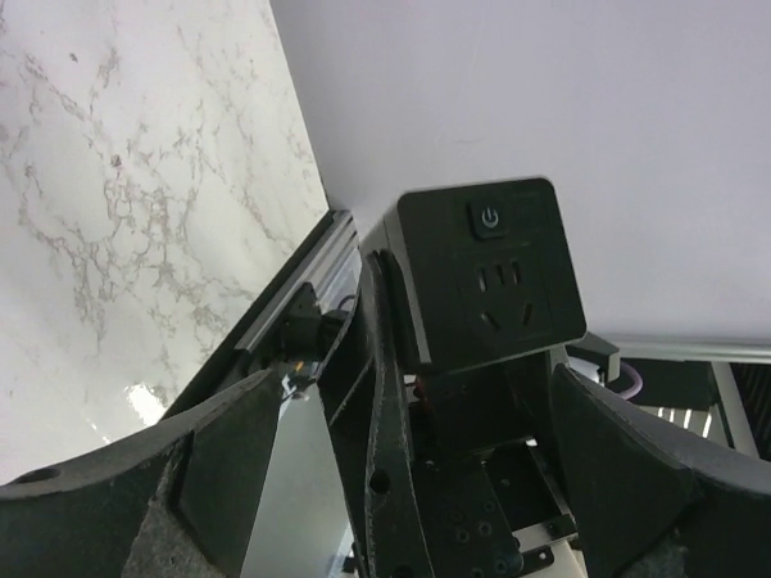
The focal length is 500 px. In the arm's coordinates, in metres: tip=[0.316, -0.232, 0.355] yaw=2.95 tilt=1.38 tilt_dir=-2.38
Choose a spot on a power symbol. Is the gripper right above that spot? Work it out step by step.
Power symbol: at (489, 215)
Going straight down, the gripper lands: left of the picture
Gap right in the picture ~ 0.021 m
Gap up in the picture ~ 0.051 m
Picture right, in the arm's axes = (cos(yaw), sin(yaw)) = (cos(2.95), sin(2.95)) = (-0.982, 0.190)
Picture up, in the arm's axes = (-sin(yaw), cos(yaw)) = (-0.190, -0.982)
Move = gap right * picture right + gap up * picture up = 0.021 * (-0.982, 0.190) + 0.051 * (-0.190, -0.982) = (-0.030, -0.046) m
Target = tip + move = (0.316, -0.232) + (-0.030, -0.046) = (0.286, -0.278) m
Distance to move = sqrt((-0.030)**2 + (-0.046)**2) = 0.055 m
Lined up (within 0.02 m)? 0.055 >= 0.02, so no
